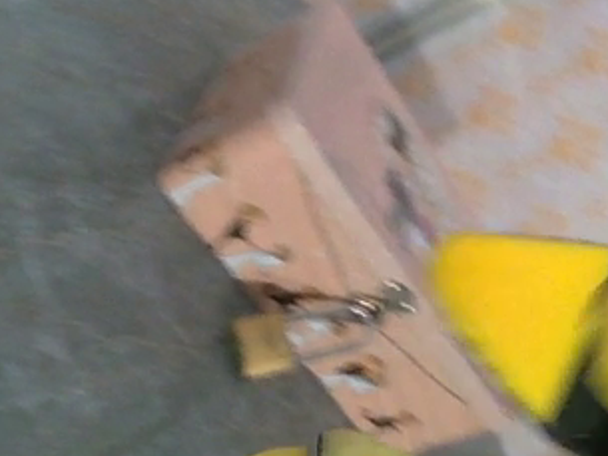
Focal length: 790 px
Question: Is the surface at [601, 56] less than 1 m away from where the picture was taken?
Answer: yes

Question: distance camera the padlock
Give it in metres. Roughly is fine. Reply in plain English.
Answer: It's roughly 0.39 m from the lens.

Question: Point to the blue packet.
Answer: This photo doesn't show any blue packet.

